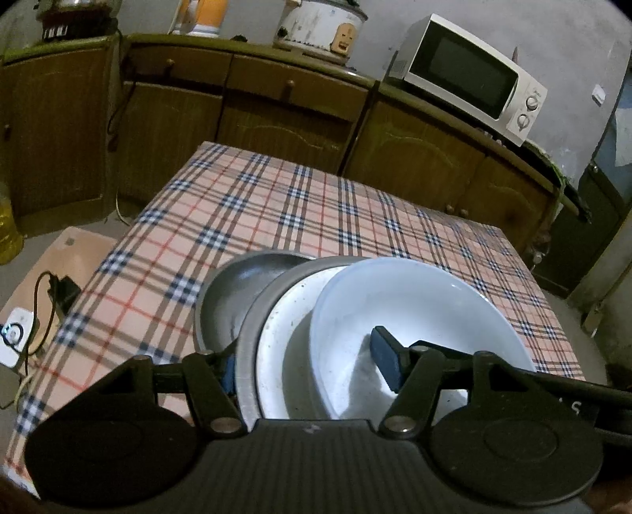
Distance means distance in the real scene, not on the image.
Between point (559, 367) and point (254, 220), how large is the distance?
2.159 ft

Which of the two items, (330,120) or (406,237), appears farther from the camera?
(330,120)

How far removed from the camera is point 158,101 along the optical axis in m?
0.69

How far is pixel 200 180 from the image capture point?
0.47 m

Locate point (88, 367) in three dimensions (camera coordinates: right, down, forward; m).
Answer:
(-0.202, 0.087, 0.195)

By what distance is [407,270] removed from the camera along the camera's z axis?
0.16 metres

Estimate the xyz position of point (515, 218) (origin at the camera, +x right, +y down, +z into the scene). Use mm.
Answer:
(699, -177, 852)

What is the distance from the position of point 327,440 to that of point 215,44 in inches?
34.80

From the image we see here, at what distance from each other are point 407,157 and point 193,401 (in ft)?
2.78

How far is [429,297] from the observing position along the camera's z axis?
0.17 meters

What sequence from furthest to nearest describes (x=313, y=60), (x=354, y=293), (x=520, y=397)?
1. (x=313, y=60)
2. (x=354, y=293)
3. (x=520, y=397)

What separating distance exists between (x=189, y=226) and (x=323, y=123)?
1.748 feet

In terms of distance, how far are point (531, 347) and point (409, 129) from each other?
62.7 cm

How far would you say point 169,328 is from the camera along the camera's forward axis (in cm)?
26.6

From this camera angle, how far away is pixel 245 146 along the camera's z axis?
0.80 meters

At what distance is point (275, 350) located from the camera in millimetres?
115

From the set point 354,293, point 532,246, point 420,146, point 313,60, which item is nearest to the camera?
point 354,293

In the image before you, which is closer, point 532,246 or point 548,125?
point 532,246

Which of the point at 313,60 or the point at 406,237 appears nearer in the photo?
the point at 406,237

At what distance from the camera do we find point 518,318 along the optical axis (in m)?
0.51

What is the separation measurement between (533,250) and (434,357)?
116.8cm

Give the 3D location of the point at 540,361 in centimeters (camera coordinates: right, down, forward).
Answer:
(42.9, 17.7, 42.4)

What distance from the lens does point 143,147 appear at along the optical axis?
2.571 feet
